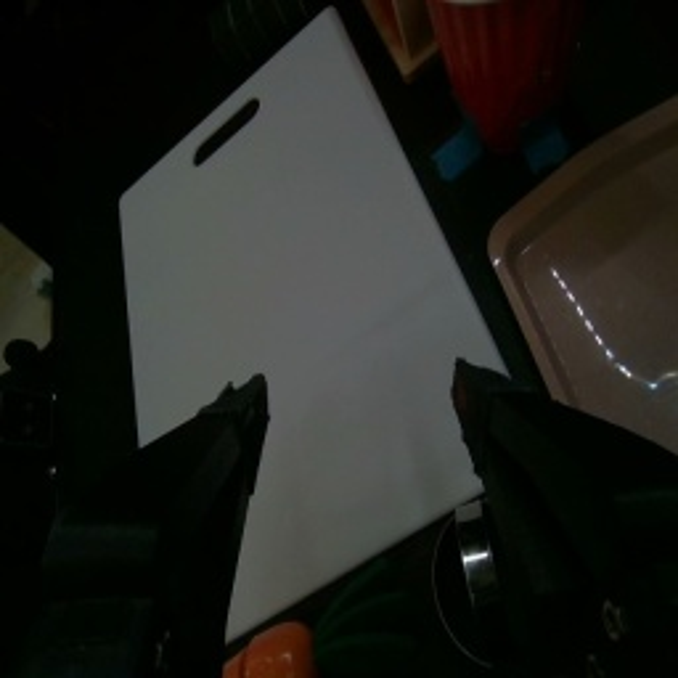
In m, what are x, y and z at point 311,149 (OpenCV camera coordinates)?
(-0.026, -0.120, 0.355)

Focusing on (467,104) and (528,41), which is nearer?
(528,41)

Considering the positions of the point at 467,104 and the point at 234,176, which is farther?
the point at 234,176

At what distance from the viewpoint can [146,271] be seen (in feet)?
1.31

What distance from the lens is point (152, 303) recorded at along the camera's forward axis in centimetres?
38.1

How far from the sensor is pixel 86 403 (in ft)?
1.24

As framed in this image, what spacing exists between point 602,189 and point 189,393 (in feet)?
1.00

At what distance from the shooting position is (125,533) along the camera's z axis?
0.07 m

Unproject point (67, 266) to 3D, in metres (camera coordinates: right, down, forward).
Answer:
(-0.307, -0.060, 0.463)

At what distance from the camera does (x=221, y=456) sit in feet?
0.33

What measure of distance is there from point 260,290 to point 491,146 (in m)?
0.19

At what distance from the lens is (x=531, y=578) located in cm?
10.3

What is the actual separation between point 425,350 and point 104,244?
36.7 cm

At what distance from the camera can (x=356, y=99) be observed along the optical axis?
35.1 centimetres

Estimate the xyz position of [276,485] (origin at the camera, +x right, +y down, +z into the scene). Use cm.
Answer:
(-4.2, 7.4, 27.4)

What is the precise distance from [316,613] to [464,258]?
0.613ft

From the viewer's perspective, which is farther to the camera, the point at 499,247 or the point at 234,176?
the point at 234,176

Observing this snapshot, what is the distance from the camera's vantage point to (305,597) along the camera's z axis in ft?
0.81

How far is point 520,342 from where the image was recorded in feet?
0.79

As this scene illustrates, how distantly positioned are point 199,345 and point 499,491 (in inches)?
10.87

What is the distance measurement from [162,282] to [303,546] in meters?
0.23

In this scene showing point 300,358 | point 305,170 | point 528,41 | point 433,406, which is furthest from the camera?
point 305,170

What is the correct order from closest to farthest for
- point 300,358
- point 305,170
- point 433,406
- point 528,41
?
1. point 528,41
2. point 433,406
3. point 300,358
4. point 305,170
